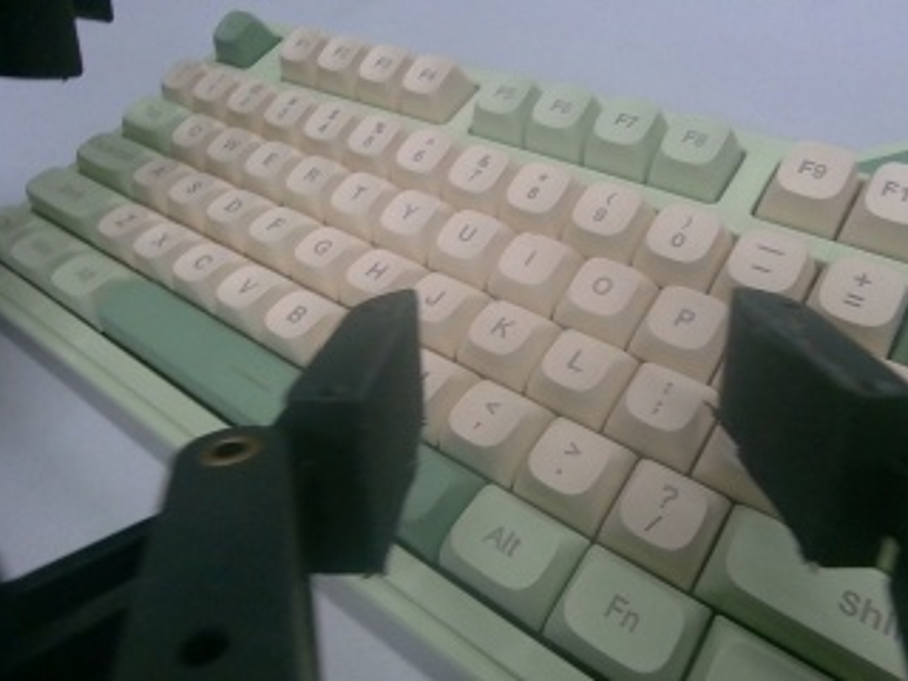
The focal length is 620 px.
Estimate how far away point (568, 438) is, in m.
0.12
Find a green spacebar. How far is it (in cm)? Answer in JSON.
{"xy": [228, 373], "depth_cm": 14.0}
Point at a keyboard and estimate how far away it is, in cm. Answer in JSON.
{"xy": [336, 168], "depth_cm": 17.4}
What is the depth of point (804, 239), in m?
0.14
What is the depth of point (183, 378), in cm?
14.6
